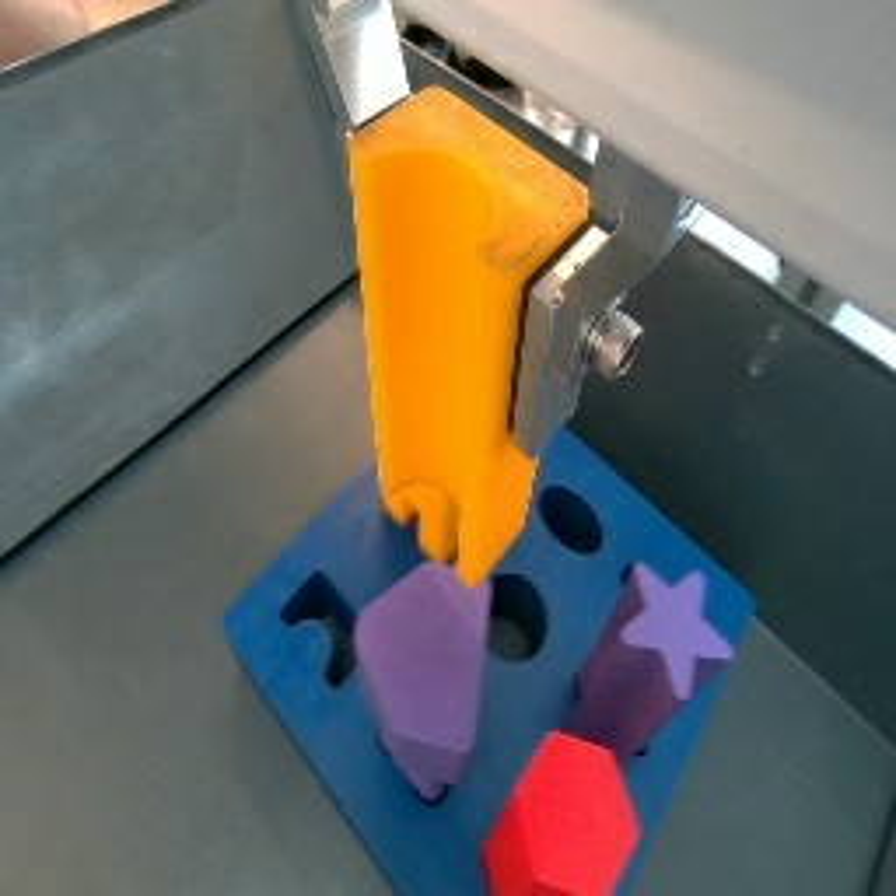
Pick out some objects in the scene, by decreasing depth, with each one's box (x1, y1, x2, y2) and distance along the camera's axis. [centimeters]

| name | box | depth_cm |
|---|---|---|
| blue shape sorter board | [224, 430, 752, 896] | 33.6 |
| purple star block | [567, 564, 735, 760] | 21.2 |
| purple pentagonal block | [354, 564, 490, 802] | 20.7 |
| red hexagonal block | [483, 732, 637, 896] | 18.2 |

